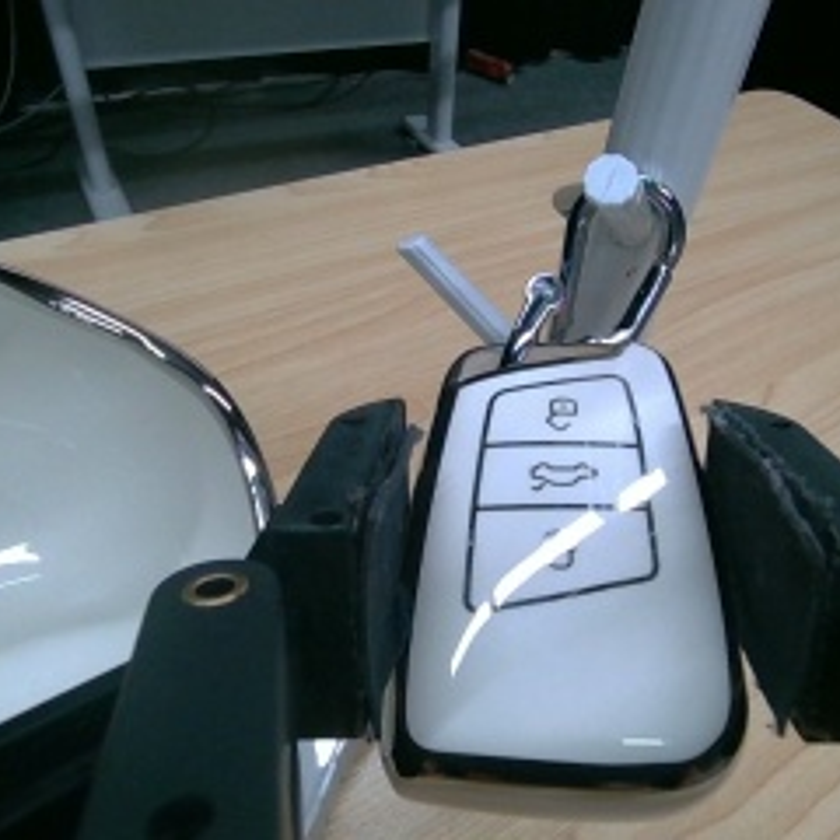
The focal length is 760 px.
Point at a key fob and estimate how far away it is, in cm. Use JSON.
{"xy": [568, 691], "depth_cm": 8.1}
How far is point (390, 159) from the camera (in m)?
1.745
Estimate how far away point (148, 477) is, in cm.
19.3
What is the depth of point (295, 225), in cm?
37.5
